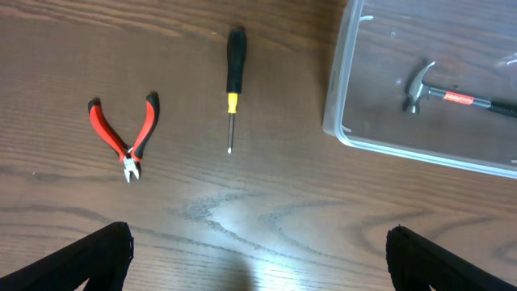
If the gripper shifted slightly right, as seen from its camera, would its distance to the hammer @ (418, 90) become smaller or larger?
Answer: smaller
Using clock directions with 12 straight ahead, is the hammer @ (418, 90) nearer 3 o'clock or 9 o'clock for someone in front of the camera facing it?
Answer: 9 o'clock
